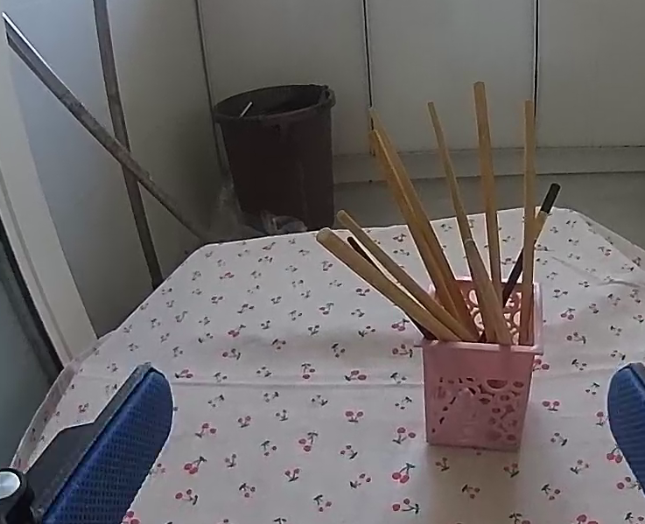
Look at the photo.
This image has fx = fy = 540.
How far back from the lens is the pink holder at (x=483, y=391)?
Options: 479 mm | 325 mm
325 mm
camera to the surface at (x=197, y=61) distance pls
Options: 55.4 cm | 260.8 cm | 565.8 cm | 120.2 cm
120.2 cm
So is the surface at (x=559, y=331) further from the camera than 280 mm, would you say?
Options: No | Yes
Yes
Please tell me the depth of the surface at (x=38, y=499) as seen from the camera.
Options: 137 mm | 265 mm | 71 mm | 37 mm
71 mm
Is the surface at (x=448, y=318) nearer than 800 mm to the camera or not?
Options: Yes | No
Yes
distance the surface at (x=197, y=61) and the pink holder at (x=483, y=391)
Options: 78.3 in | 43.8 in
43.8 in
